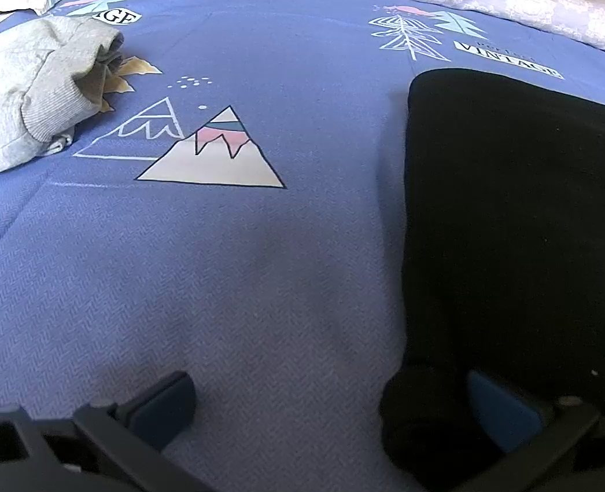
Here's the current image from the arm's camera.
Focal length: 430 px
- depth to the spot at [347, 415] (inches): 5.9
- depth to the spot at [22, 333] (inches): 6.4
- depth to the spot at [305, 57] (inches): 15.9
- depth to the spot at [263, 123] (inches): 11.8
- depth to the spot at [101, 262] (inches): 7.7
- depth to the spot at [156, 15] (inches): 20.2
